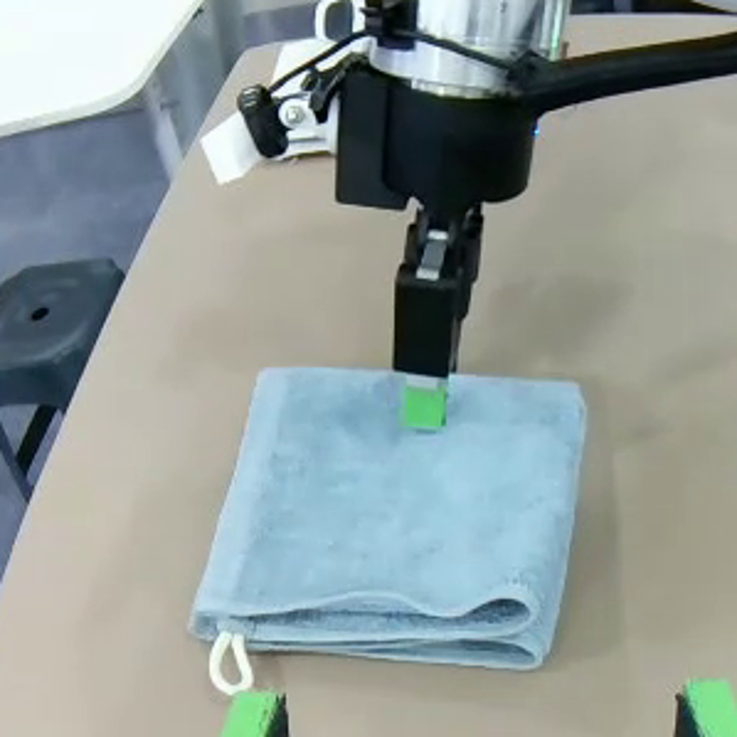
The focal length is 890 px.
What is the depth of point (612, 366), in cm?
51.6
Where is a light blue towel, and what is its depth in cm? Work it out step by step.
Pixel: (373, 538)
Opposite edges: (224, 501), (571, 528)
Size in the image = √((571 − 224)² + (528 − 501)²) = 348 px
True size ≈ 17.8 cm
Depth = focal length × true size / size in the image = 890 × 17.8 / 348 = 45.5 cm
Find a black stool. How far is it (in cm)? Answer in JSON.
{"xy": [28, 348], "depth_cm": 131.3}
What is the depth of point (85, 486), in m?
0.495
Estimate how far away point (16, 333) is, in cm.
134.1
